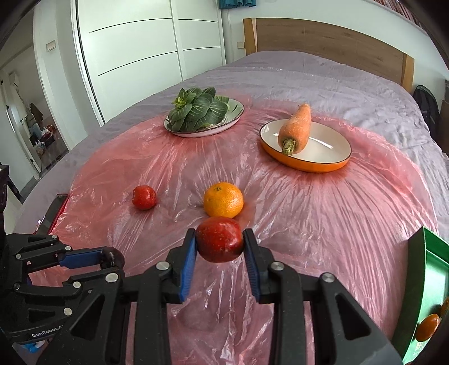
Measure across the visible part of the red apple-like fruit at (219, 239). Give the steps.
True size ≈ 3.1 cm
Edge pixels: (216, 216), (222, 262)
Size in the image = √((222 - 216)² + (262 - 216)²) = 46 px
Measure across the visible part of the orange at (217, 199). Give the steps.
True size ≈ 4.4 cm
Edge pixels: (203, 198), (243, 201)
Size in the image = √((243 - 203)² + (201 - 198)²) = 40 px
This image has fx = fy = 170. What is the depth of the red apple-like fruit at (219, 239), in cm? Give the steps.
Depth = focal length · true size / size in the image = 170 · 3.1 / 46 = 11.5 cm
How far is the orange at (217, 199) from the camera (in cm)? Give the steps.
Depth = focal length · true size / size in the image = 170 · 4.4 / 40 = 18.7 cm
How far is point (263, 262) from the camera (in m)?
0.083
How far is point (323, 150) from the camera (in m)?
0.252
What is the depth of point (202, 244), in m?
0.108
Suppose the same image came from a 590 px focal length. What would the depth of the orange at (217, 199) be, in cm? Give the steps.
Depth = focal length · true size / size in the image = 590 · 4.4 / 40 = 64.9 cm
